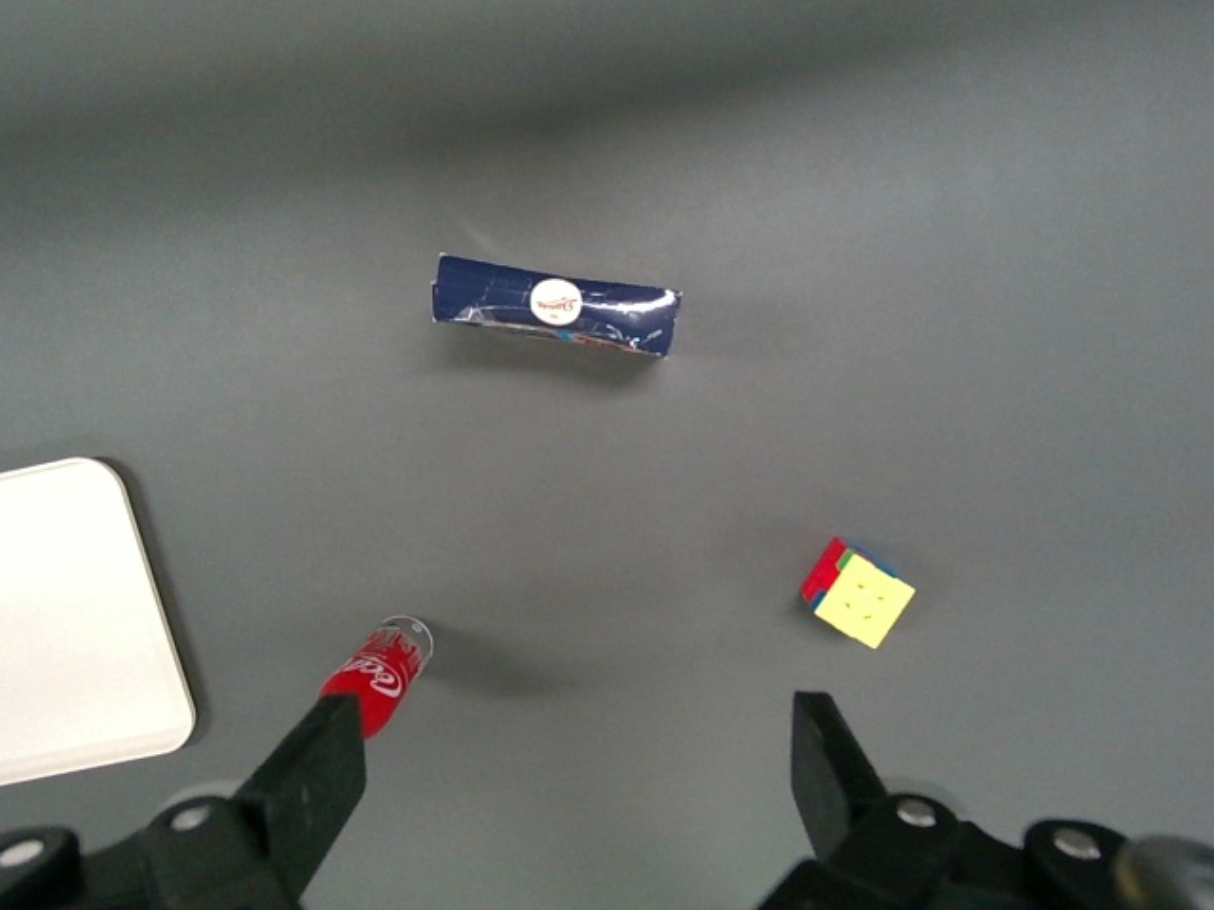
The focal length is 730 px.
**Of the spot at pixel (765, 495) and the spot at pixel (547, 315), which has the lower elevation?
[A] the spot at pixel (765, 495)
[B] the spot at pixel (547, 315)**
A

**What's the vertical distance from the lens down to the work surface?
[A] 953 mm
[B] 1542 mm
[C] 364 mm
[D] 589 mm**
D

